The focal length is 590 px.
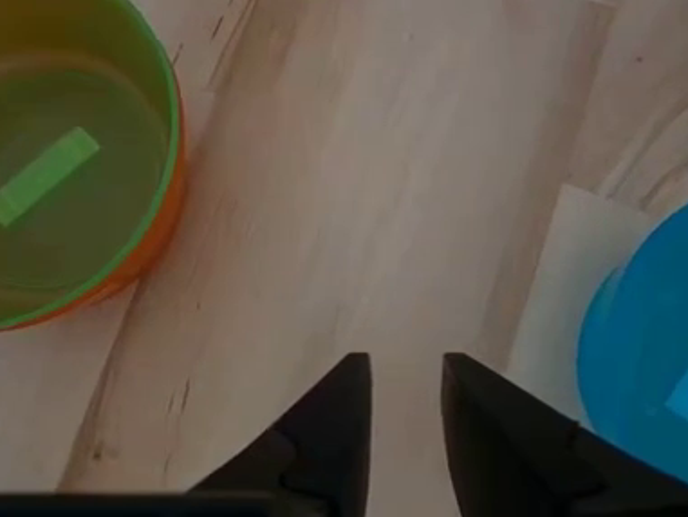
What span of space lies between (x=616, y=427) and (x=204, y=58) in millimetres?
214

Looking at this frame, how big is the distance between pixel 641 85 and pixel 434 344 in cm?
14.0

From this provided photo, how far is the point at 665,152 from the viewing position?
23.9 centimetres

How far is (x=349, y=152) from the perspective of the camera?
23.2 centimetres

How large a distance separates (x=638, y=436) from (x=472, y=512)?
6.40 inches

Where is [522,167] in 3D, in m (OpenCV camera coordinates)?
(0.072, -0.037, 0.235)

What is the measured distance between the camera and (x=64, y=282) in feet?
0.704

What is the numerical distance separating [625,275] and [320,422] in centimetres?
18.7

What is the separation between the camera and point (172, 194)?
0.193 meters

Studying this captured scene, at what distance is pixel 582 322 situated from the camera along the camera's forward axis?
22.5 cm

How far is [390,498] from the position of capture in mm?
210

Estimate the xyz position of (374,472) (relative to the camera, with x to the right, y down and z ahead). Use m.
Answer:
(0.011, 0.079, 0.212)

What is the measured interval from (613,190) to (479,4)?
3.74 inches

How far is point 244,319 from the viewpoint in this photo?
0.720 ft

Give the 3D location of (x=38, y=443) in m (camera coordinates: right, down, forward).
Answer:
(-0.109, 0.066, 0.208)

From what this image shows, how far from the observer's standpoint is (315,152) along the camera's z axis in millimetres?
232

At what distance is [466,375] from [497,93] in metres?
0.175

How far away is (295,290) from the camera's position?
22.2 centimetres

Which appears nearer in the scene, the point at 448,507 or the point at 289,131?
the point at 448,507
